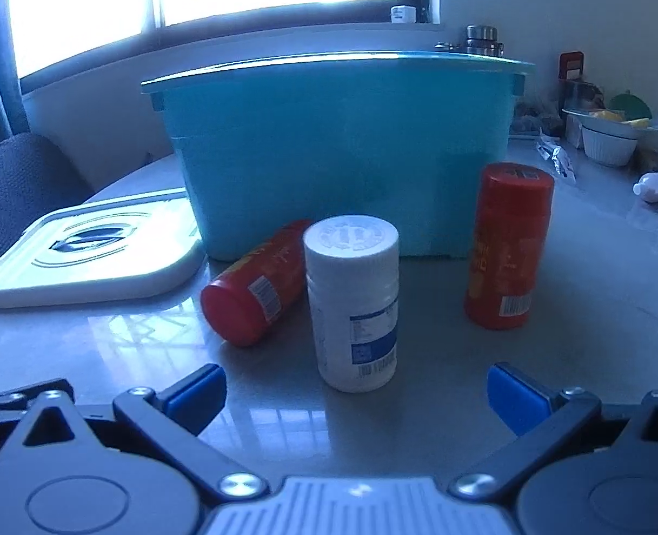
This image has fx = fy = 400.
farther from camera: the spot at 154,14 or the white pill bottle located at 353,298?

spot at 154,14

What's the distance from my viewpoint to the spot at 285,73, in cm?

25.3

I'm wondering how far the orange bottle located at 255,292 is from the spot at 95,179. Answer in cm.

98.6

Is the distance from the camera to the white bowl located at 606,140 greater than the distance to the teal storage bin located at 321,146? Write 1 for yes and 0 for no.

1

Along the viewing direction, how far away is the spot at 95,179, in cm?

97.7

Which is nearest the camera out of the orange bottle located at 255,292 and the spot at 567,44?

orange bottle located at 255,292

